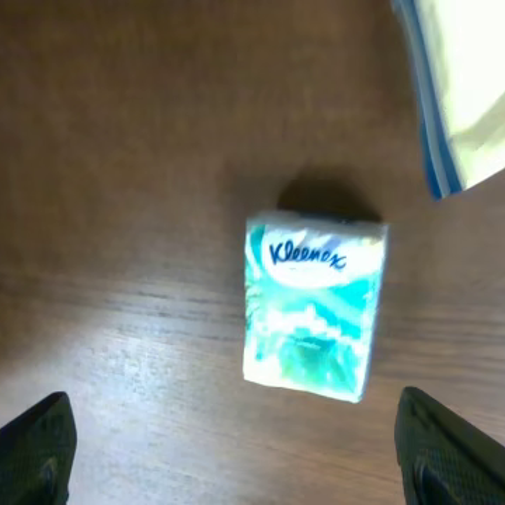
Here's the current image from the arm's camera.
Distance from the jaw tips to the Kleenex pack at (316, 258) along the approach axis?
79mm.
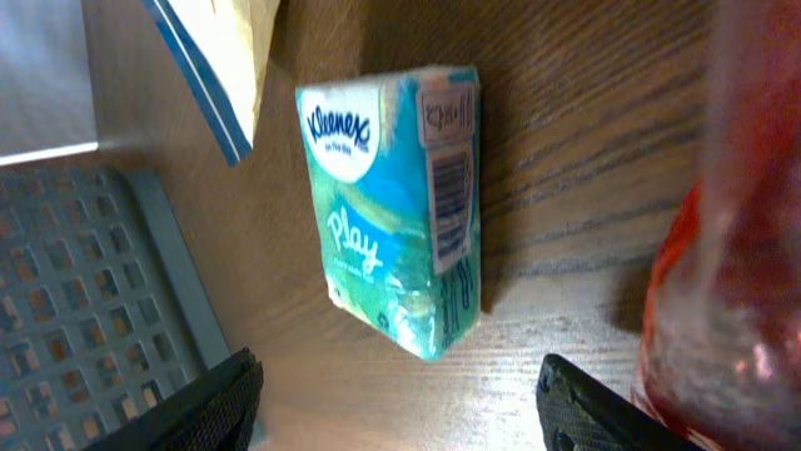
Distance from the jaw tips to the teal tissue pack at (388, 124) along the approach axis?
22mm.
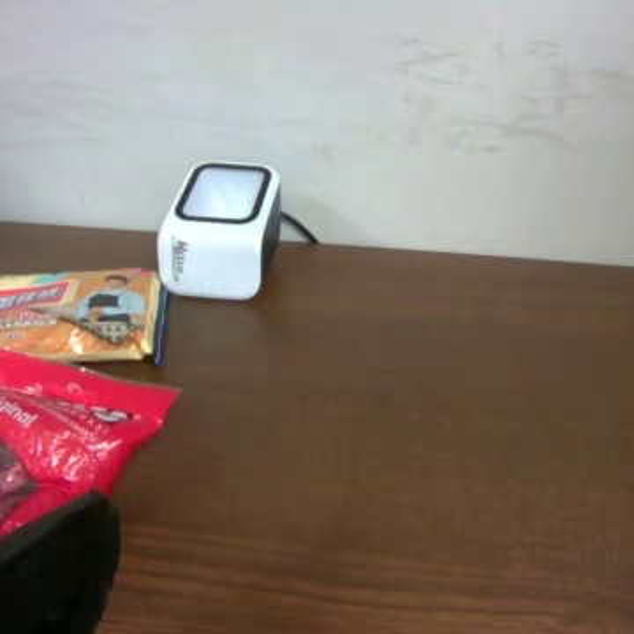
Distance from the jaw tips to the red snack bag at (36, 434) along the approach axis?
159mm.
